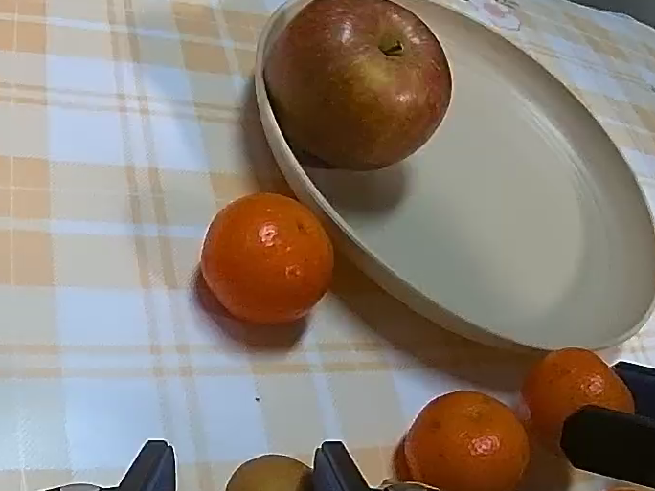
(1) I'd like to know the width of the apple. In cm, please. Just the number.
Solution: 6.3
(2) the apple or the cream plate nearer to camera
Solution: apple
